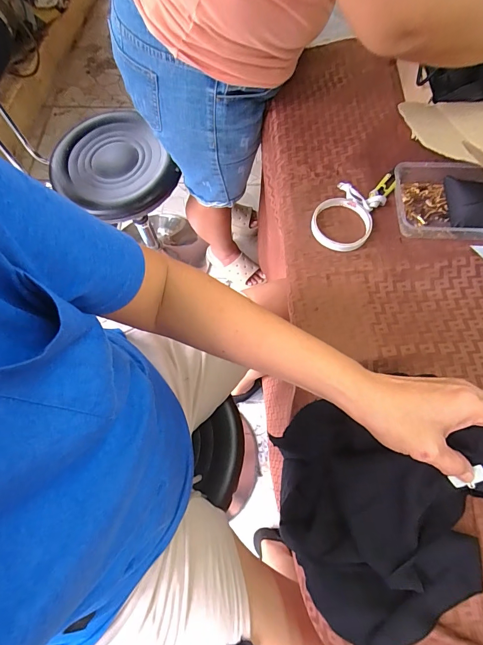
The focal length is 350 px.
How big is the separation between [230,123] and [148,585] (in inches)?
27.31

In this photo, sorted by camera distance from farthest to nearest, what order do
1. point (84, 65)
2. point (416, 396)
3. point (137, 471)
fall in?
point (84, 65), point (137, 471), point (416, 396)

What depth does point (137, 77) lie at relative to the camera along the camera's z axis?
0.577 meters

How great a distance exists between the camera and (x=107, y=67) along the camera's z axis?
168.1 centimetres

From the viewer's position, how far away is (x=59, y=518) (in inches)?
10.49

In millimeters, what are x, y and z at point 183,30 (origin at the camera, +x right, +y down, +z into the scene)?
(-78, -391, 475)

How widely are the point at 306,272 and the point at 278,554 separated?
0.650 meters

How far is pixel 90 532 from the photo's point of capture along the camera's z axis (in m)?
0.268

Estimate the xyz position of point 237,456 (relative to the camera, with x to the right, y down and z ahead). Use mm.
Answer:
(-8, 233, 615)

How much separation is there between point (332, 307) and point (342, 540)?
0.874 feet

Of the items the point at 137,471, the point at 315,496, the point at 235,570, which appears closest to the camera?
the point at 137,471

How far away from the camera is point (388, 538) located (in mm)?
349

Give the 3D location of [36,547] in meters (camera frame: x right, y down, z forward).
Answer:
(-0.141, 0.154, 0.243)

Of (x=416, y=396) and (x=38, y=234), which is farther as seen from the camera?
(x=416, y=396)

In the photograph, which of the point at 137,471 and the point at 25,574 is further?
the point at 137,471

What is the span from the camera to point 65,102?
1.572 metres

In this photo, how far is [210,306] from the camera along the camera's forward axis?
13.12 inches

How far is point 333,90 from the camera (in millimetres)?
636

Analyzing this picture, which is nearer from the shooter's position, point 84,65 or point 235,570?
point 235,570

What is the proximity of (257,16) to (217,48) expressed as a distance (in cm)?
6.6

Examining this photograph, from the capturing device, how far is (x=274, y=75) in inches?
22.34

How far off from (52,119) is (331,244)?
5.441ft

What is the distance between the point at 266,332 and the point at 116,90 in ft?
5.917
